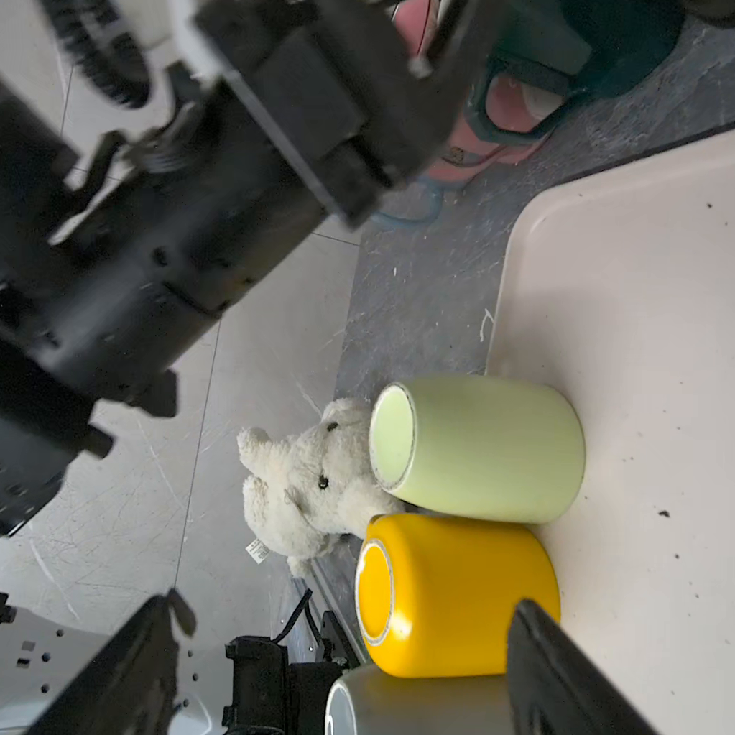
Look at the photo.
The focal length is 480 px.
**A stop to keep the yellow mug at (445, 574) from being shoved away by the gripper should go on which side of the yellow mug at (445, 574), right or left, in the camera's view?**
Right

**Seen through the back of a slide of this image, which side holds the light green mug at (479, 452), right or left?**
Left

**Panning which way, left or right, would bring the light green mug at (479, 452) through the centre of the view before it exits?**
Right

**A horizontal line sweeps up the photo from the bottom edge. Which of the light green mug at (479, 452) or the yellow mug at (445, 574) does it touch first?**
The yellow mug

